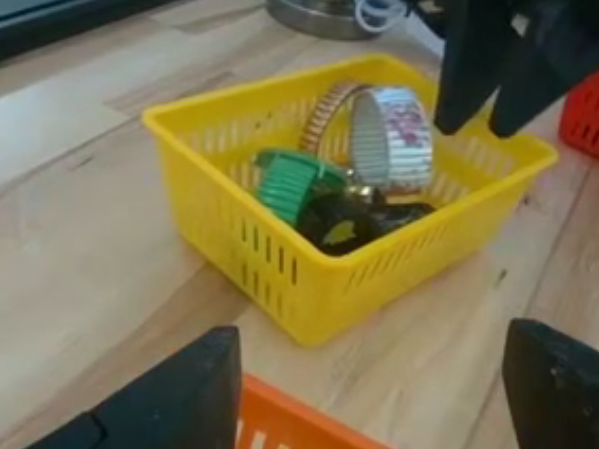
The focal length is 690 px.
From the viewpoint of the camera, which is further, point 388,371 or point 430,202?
point 430,202

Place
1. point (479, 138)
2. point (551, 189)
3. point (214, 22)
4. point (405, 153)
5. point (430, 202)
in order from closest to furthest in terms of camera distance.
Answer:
point (405, 153) → point (479, 138) → point (430, 202) → point (551, 189) → point (214, 22)

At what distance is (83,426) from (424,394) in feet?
0.670

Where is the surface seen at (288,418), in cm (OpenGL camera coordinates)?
(-0.3, -4.8, -17.1)

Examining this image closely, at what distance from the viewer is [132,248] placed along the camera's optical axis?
0.295 m

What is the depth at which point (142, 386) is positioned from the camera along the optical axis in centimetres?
8.0

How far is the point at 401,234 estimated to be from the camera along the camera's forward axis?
24.0 cm

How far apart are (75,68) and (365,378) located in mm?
269

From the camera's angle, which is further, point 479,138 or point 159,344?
point 479,138

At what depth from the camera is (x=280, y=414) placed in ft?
0.563

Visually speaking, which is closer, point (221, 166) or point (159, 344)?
point (159, 344)

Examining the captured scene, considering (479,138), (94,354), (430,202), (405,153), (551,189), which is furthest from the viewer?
(551,189)

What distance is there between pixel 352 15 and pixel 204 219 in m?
0.294

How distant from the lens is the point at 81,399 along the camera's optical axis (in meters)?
0.231

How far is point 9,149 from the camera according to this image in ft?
1.108

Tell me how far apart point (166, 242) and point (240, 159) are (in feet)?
0.168

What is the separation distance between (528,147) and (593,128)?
13.6cm

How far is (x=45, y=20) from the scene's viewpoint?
427 millimetres

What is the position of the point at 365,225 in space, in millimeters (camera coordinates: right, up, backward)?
(29, -1, -301)

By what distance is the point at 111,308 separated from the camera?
0.266 metres

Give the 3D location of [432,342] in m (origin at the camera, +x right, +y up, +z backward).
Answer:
(0.055, -0.049, -0.281)

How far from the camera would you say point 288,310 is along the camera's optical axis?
0.845ft

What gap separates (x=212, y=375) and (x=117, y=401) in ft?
0.042
